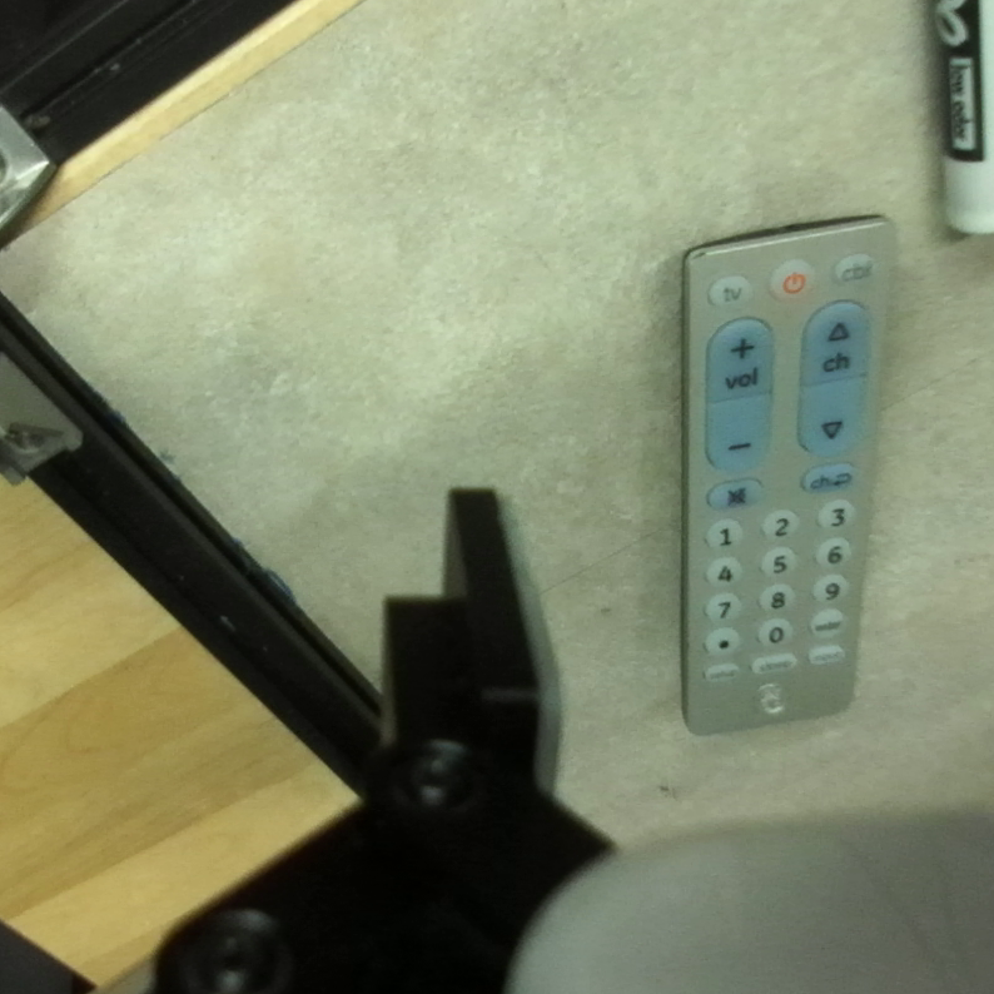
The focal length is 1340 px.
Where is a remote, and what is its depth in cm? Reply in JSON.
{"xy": [785, 288], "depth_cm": 30.8}
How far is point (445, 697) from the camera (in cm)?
12.3
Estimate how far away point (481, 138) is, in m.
0.30
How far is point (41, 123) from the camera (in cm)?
29.0
